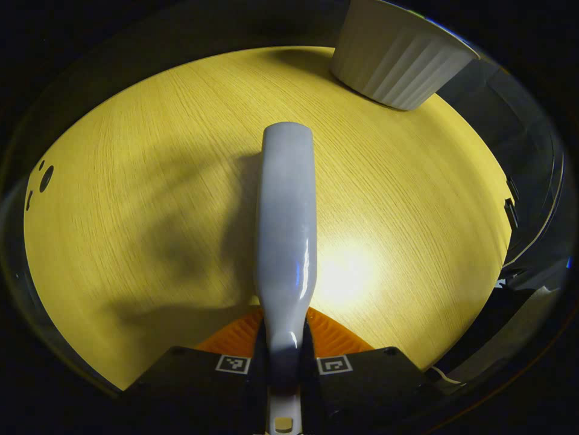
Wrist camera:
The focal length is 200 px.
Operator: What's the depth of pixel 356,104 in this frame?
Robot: about 19.6 cm
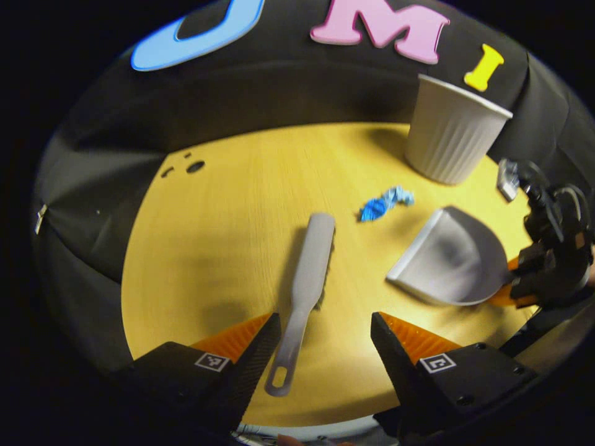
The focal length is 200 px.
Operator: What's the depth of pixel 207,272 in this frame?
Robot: about 27.3 cm
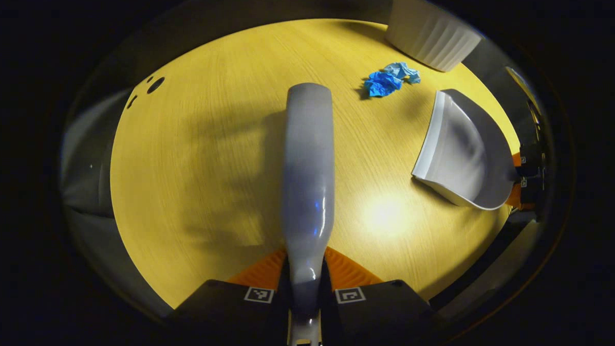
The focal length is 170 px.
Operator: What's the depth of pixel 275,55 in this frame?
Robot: about 18.1 cm
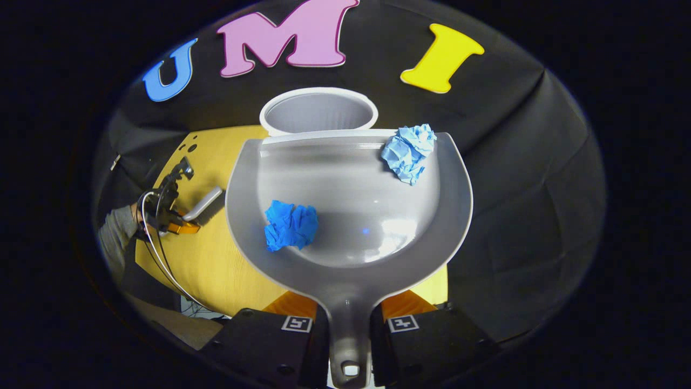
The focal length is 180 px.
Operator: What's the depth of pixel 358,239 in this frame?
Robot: about 14.8 cm
